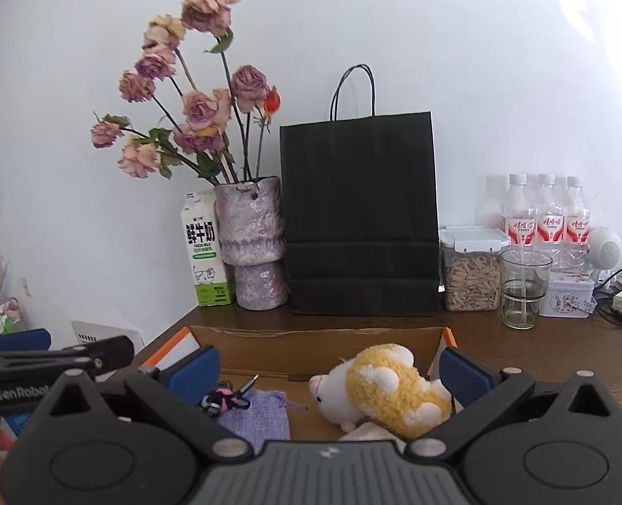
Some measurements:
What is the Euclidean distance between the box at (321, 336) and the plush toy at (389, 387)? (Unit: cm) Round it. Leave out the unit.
14

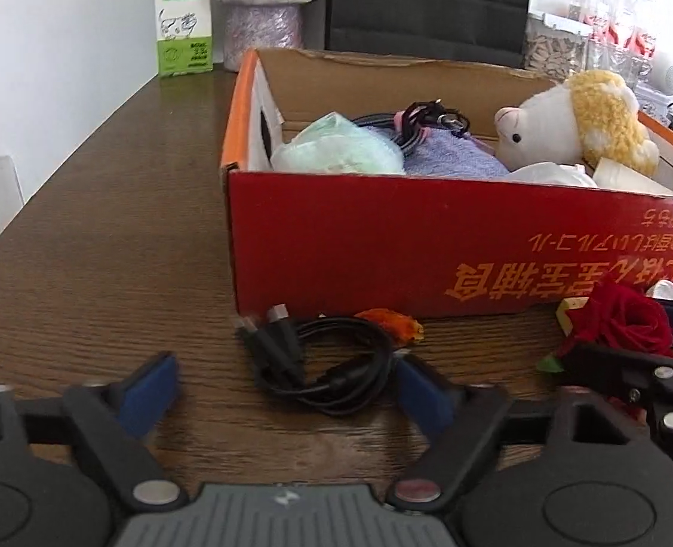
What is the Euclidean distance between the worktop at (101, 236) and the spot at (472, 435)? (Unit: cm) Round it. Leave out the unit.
22

